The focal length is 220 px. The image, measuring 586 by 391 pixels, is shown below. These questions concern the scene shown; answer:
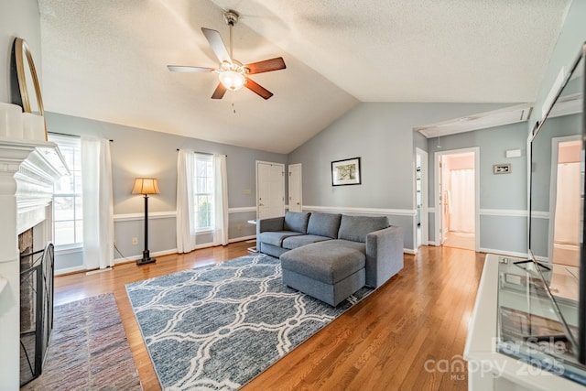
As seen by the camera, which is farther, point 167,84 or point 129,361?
point 167,84

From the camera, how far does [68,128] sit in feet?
10.8

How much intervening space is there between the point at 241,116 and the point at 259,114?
35 centimetres

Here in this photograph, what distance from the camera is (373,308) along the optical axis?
7.30 ft

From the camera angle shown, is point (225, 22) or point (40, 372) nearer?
point (40, 372)

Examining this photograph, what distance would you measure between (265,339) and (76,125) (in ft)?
13.5

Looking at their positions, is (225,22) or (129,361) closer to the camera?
(129,361)

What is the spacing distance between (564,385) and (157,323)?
2.51m

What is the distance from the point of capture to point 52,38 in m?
2.22

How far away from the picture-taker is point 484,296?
110 cm

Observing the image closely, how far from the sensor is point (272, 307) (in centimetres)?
223

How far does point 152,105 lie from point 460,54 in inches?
158

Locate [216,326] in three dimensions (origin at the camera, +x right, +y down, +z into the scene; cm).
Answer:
(-68, 116, 194)

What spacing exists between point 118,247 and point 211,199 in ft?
6.03

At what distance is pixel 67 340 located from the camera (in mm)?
1765

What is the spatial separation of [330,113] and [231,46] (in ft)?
8.67

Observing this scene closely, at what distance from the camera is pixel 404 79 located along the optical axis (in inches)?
114

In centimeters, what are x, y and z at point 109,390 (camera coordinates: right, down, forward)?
(-110, 117, 132)

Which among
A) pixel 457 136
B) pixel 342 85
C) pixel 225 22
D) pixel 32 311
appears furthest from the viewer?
pixel 457 136

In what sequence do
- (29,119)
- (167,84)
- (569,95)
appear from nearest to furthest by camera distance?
(569,95) → (29,119) → (167,84)

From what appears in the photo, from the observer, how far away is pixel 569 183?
87 centimetres

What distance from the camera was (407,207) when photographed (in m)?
4.00

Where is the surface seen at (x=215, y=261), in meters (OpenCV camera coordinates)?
(-1.34, 1.15, 3.82)
